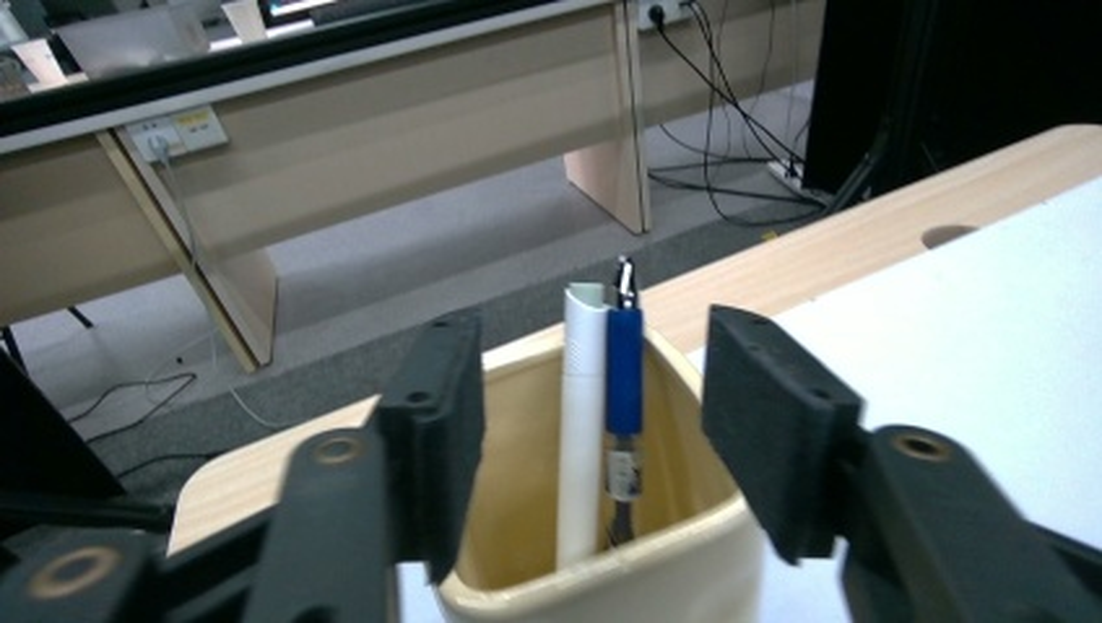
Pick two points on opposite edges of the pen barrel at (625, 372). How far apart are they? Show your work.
Physical size ≈ 3.8 cm
Opposite edges: (625, 310), (625, 434)
Size in pixels = 434 − 310 = 124 px
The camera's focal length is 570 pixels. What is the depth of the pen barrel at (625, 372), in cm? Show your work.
Distance from the camera = focal length × physical size / size in pixels = 570 × 3.8 / 124 = 17.5 cm
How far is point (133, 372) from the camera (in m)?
1.760
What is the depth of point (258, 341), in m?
1.658
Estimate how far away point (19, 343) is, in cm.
204.1
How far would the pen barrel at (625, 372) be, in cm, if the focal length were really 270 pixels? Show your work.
Distance from the camera = focal length × physical size / size in pixels = 270 × 3.8 / 124 = 8.3 cm
